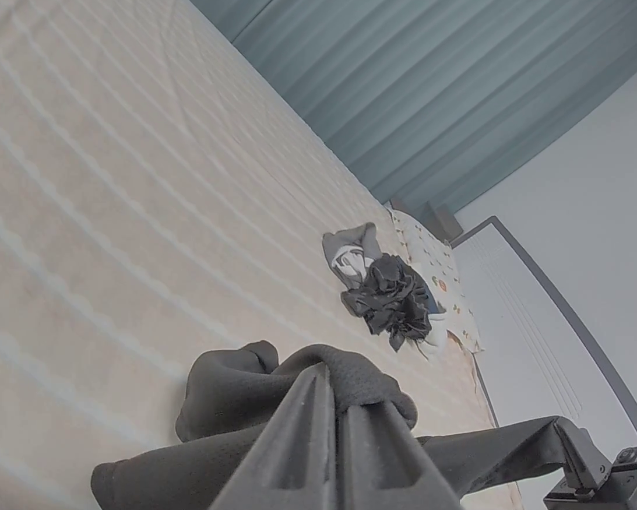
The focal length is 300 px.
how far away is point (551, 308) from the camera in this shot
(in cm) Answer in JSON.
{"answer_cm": 99.6}
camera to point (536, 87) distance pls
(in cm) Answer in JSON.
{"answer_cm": 136.8}
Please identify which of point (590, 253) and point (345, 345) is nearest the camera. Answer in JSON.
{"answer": "point (345, 345)"}
